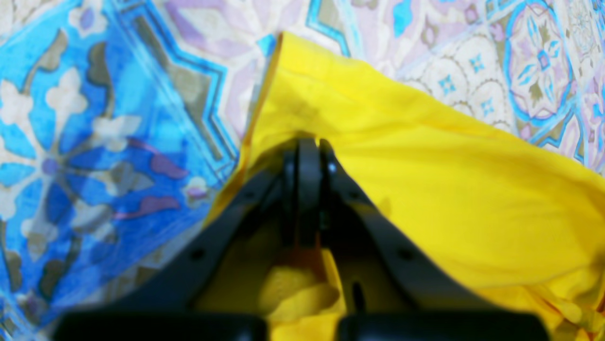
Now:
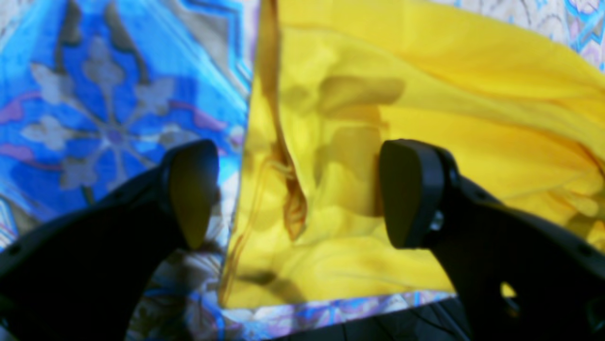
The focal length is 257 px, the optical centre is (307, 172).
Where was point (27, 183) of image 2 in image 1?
out of view
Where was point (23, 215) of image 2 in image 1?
out of view
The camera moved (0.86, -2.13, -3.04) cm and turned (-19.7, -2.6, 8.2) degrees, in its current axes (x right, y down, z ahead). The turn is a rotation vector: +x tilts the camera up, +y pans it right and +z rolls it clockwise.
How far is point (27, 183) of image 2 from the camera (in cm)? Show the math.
Same point in image 1: out of view, so can't triangulate
Depth ≈ 9.7 cm
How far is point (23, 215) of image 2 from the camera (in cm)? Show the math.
Same point in image 1: out of view, so can't triangulate
Depth ≈ 10.2 cm
